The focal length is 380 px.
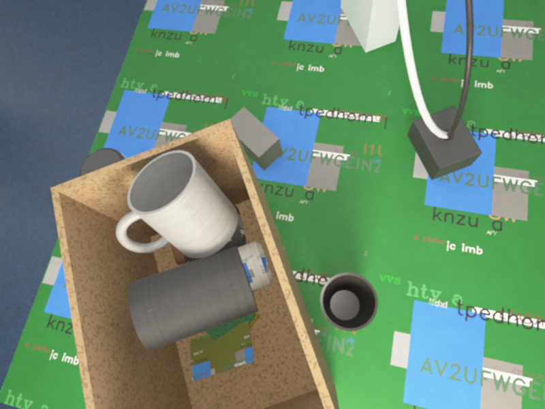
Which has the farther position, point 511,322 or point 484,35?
point 484,35

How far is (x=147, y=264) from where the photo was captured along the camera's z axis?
21.55 inches

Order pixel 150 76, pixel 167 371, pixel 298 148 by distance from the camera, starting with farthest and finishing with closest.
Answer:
pixel 150 76
pixel 298 148
pixel 167 371

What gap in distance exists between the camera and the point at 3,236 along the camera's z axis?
4.333 feet

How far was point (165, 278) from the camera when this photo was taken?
379 mm

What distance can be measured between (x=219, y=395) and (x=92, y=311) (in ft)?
0.768

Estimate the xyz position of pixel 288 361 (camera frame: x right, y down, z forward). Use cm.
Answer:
(2.2, 21.4, 51.6)

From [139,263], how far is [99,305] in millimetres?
137

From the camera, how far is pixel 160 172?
0.398m

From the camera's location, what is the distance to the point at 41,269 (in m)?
1.265

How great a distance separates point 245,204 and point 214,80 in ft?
0.792

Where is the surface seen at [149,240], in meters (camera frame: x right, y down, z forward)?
(-0.191, 0.057, 0.589)

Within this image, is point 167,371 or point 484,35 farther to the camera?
point 484,35

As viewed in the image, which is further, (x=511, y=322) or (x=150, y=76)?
(x=150, y=76)

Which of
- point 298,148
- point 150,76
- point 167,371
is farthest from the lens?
point 150,76

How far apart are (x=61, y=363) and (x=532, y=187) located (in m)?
0.732

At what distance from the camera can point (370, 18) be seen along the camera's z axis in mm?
575

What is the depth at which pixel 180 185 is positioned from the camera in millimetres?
419

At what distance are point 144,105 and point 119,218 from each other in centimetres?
26.5

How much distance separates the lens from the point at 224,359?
0.482 m

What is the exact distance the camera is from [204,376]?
0.478 metres

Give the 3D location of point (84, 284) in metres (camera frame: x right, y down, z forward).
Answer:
(-0.187, 0.079, 0.375)

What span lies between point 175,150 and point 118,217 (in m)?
0.167
